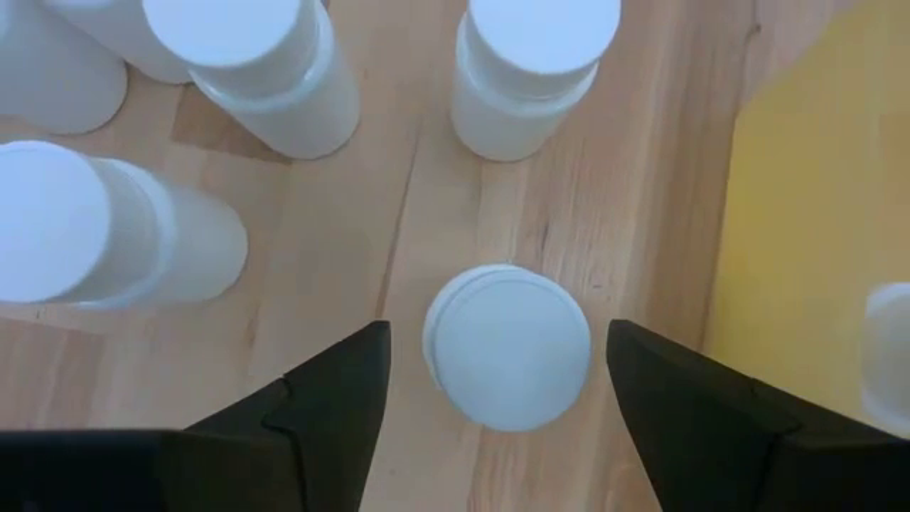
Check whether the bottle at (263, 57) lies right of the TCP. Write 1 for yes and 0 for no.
0

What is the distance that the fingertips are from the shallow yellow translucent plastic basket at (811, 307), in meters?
0.091 metres

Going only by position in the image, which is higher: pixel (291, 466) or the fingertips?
the fingertips

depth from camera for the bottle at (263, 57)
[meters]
0.104 metres

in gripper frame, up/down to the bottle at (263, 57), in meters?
up 0.062 metres

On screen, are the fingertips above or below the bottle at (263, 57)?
below

